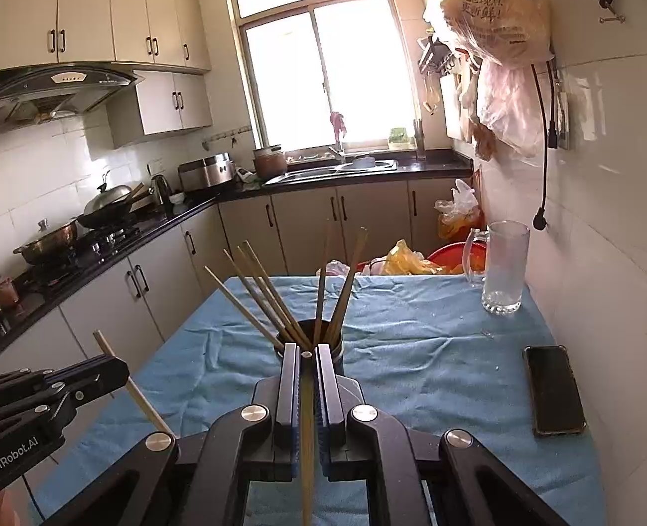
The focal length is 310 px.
does the point at (258, 115) sit further than 1 metre away from the lens
Reply YES or NO.

YES.

Calculate the distance from the point at (361, 303) to the point at (132, 203).

1.27 metres.

Find the distance between the point at (44, 189) and the camera.

1.03 metres.

I need to know which of the point at (118, 149) and the point at (254, 51) is farther from the camera.

The point at (254, 51).

